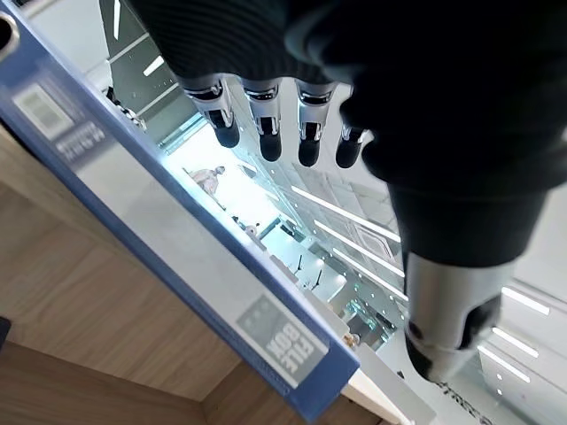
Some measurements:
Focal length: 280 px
how far away is pixel <146, 242> from the camera in this shot
A rough figure will do. approximately 101 millimeters
how far away is pixel <256, 44> from the camera in this shot
A rough figure will do. approximately 81 millimeters
how far away is pixel <419, 252> from the camera in this shot
A rough figure will do. approximately 74 millimeters
how far away is pixel <205, 107> from the camera in this shot
A rough figure will do. approximately 129 millimeters
how far away is pixel <144, 291> from the camera in this shot
A rough figure will do. approximately 500 millimeters
how far away is pixel <196, 68> from the camera in this shot
A rough figure will do. approximately 93 millimeters
